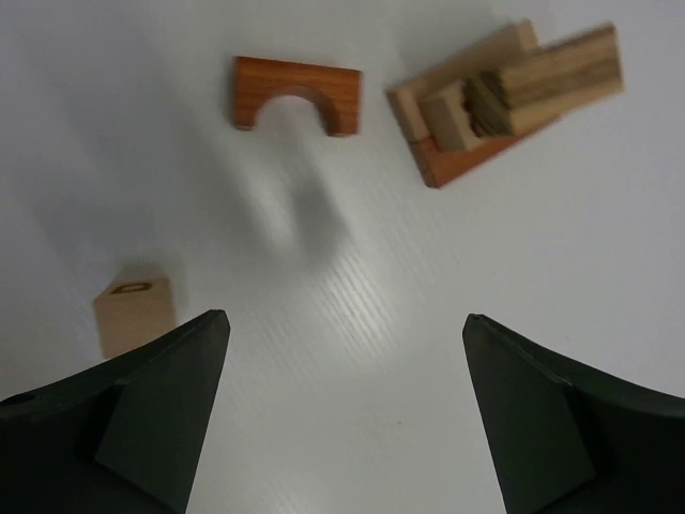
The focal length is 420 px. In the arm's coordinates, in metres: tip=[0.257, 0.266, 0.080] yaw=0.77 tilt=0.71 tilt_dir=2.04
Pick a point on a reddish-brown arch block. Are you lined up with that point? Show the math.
Reddish-brown arch block: at (260, 79)
Spot straight below the gripper: (301, 270)
Offset right in the picture ≈ -0.021 m
Offset up in the picture ≈ 0.094 m
Picture right, in the arm's axes = (cos(yaw), sin(yaw)) = (cos(0.77), sin(0.77)) = (0.718, 0.696)
Picture up, in the arm's axes = (-sin(yaw), cos(yaw)) = (-0.696, 0.718)
Move = offset right × picture right + offset up × picture up = -0.021 × (0.718, 0.696) + 0.094 × (-0.696, 0.718) = (-0.081, 0.053) m
Target = tip + move = (0.257, 0.266) + (-0.081, 0.053) = (0.176, 0.319) m
Length of the move = √((-0.081)² + 0.053²) = 0.097 m
Lined up (within 0.02 m)? 0.097 ≥ 0.02, so no
